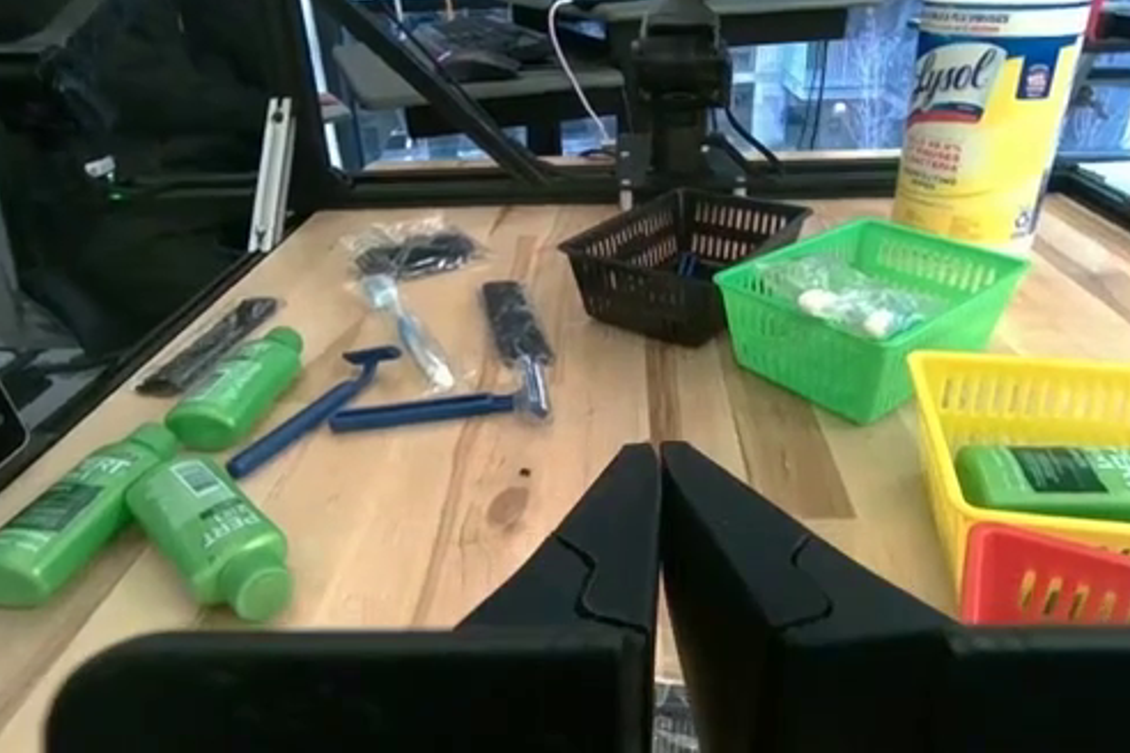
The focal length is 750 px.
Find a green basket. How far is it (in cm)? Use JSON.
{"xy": [844, 370], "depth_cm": 36.8}
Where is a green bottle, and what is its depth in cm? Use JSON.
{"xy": [33, 556], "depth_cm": 28.5}
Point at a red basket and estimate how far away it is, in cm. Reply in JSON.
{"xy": [1043, 579], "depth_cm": 22.9}
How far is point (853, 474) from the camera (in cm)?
35.1
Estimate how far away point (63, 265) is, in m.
1.28
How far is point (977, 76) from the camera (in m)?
0.51
